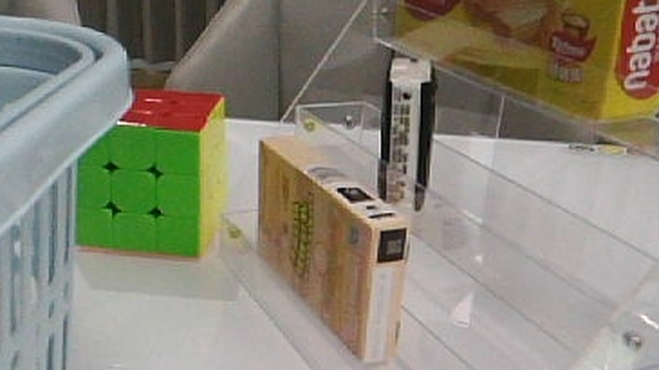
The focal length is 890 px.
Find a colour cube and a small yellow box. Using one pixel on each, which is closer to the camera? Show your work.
Colour cube: at (152, 177), depth: about 57.8 cm
Small yellow box: at (549, 0), depth: about 43.8 cm
Depths: 43.8 < 57.8
Closer: small yellow box
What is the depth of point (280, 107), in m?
1.098
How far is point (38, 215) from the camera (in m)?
0.308
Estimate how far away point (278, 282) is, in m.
0.572
